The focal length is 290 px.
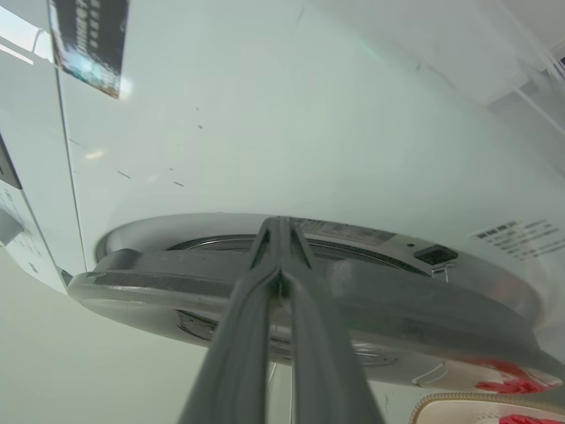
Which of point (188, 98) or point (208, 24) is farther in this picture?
point (188, 98)

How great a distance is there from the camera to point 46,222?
0.231 metres

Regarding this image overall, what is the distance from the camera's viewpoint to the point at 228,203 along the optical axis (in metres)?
0.164

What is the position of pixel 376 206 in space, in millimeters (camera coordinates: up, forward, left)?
(3, 152, -48)

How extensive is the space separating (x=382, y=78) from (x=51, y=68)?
129 millimetres

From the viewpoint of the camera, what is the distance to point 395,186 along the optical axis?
14.0 centimetres

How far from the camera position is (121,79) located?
0.362ft

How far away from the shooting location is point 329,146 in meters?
0.124

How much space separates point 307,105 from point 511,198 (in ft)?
0.363

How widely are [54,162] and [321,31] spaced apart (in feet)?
0.535

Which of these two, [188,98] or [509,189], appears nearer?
[188,98]

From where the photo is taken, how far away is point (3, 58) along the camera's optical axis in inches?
4.39

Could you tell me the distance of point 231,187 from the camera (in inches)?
6.01

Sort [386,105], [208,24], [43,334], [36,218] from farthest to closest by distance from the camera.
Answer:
1. [43,334]
2. [36,218]
3. [386,105]
4. [208,24]

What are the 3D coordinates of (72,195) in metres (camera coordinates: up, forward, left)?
(0.011, 0.187, 0.139)

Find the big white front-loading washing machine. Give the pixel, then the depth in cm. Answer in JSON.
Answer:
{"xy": [284, 129], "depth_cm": 11.8}

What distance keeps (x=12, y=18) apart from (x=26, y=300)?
3.298ft

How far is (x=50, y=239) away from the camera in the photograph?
260 mm
